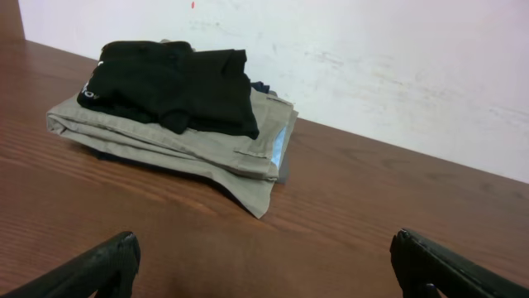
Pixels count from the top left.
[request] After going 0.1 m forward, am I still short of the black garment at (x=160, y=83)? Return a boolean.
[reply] True
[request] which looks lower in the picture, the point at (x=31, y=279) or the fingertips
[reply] The point at (x=31, y=279).
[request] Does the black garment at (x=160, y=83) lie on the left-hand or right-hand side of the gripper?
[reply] Left.
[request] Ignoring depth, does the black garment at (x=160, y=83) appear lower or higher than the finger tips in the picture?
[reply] Higher.
